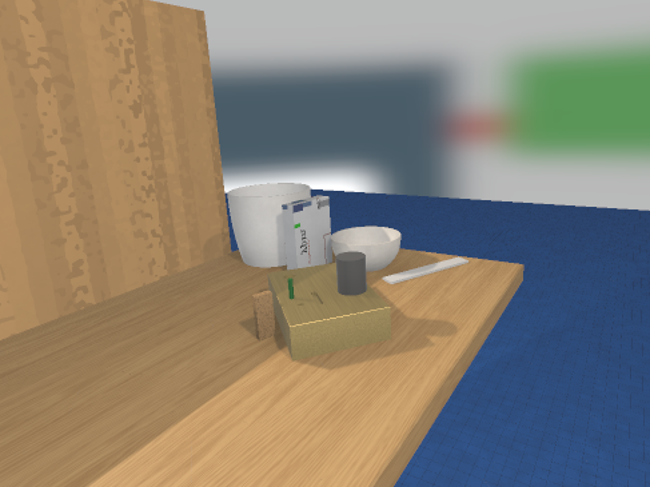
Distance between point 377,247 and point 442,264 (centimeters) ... 11.9
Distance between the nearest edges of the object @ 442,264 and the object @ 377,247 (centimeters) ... 2.8
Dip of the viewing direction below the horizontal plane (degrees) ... 16
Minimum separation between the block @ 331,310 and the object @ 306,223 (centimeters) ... 7.1
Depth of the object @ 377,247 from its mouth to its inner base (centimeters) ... 4.5
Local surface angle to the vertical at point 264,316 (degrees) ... 1
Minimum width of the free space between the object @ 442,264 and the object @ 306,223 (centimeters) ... 12.5
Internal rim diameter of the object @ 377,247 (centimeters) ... 11.3
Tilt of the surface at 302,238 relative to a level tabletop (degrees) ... 90
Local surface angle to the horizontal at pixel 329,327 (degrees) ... 90
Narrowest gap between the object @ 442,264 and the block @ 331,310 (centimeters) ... 5.9
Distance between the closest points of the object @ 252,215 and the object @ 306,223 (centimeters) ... 1.7
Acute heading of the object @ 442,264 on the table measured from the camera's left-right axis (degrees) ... 26
